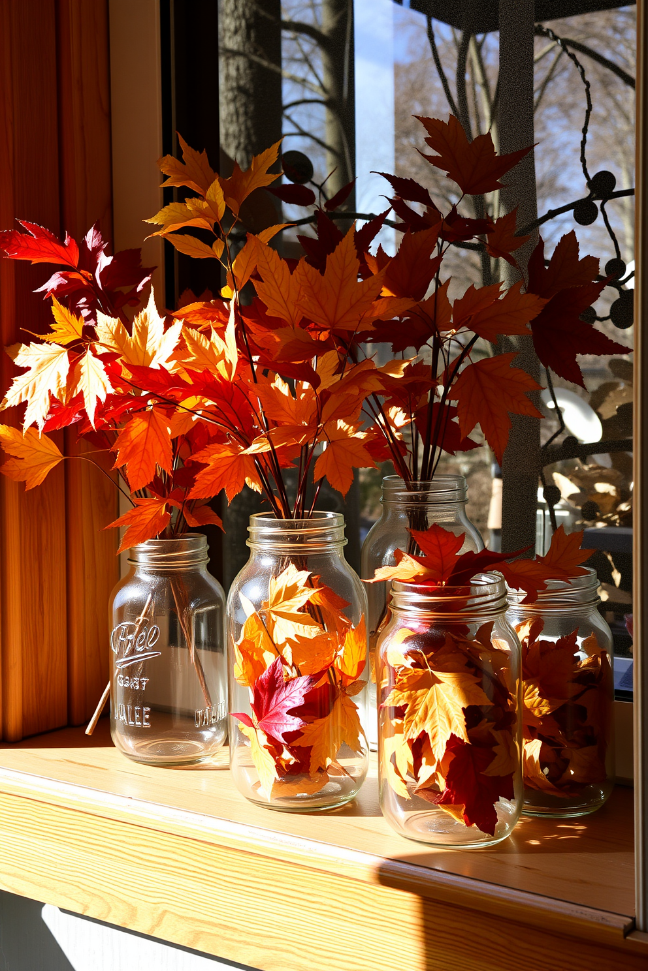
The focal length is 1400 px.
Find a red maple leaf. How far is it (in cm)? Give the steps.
Pixel: (468, 156)
Edges: (416, 115), (502, 176)
Apparent size = sqrt((502 - 416)**2 + (176 - 115)**2) = 105 px
Actual size ~ 6.5 cm
Depth = focal length * actual size / apparent size = 1400 * 6.5 / 105 = 86.7 cm
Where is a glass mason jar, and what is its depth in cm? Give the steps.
Pixel: (297, 666)
Edges: (294, 521), (297, 809)
Apparent size = sqrt((297 - 294)**2 + (809 - 521)**2) = 288 px
Actual size ~ 18.9 cm
Depth = focal length * actual size / apparent size = 1400 * 18.9 / 288 = 91.9 cm
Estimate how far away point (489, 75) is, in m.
1.024
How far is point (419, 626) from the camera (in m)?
0.860
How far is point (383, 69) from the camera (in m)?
1.075
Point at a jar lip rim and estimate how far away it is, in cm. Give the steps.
Pixel: (456, 591)
Edges: (392, 591), (505, 586)
Apparent size = sqrt((505 - 392)**2 + (591 - 586)**2) = 113 px
Actual size ~ 6.9 cm
Depth = focal length * actual size / apparent size = 1400 * 6.9 / 113 = 85.5 cm
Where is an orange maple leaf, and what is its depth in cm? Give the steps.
Pixel: (492, 398)
Edges: (498, 461), (502, 354)
Apparent size = sqrt((502 - 498)**2 + (461 - 354)**2) = 107 px
Actual size ~ 6.6 cm
Depth = focal length * actual size / apparent size = 1400 * 6.6 / 107 = 86.4 cm
